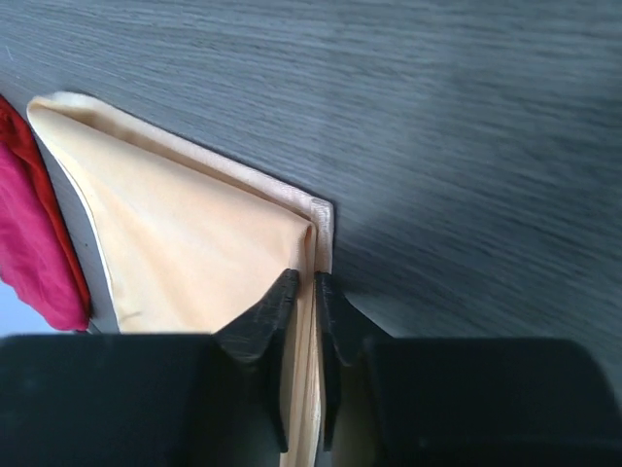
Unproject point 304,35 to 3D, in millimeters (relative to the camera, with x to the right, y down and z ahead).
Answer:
(-2, -60, 115)

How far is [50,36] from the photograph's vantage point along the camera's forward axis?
9.33 inches

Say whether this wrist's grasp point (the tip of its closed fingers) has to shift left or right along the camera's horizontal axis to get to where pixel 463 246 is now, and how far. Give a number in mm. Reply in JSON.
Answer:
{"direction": "right", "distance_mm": 45}

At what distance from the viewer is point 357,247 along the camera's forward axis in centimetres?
13.5

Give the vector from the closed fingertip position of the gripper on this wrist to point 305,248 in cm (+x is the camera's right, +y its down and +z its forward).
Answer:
(0.0, -1.2, 0.1)

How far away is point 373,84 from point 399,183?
0.096ft

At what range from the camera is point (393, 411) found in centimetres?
3.2

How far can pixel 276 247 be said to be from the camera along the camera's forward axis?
16.3 centimetres

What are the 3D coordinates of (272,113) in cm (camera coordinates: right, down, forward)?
(-1.4, -4.3, 13.6)

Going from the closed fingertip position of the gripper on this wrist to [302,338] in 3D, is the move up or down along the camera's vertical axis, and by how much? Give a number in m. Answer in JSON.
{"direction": "down", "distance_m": 0.031}

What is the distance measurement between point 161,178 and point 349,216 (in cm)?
12.1

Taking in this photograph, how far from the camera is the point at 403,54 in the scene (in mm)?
97

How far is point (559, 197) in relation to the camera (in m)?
0.09

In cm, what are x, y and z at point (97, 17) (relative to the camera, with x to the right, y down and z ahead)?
(-10.9, -10.9, 19.0)

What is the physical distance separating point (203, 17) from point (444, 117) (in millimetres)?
100

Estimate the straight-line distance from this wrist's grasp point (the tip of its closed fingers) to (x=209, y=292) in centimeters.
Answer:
9.8

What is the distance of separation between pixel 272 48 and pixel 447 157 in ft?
0.22

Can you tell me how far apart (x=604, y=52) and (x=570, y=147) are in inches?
0.73

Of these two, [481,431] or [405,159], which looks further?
[405,159]

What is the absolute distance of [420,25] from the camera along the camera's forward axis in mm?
92

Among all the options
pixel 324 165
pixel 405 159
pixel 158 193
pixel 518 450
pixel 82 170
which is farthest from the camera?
pixel 82 170

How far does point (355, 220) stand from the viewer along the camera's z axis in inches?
5.14

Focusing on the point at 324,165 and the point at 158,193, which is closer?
the point at 324,165

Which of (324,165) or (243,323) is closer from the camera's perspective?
(243,323)

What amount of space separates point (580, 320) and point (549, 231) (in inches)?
0.97

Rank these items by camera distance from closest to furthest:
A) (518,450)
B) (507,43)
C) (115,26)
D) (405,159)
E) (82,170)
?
(518,450) → (507,43) → (405,159) → (115,26) → (82,170)

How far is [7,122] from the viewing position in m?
0.34
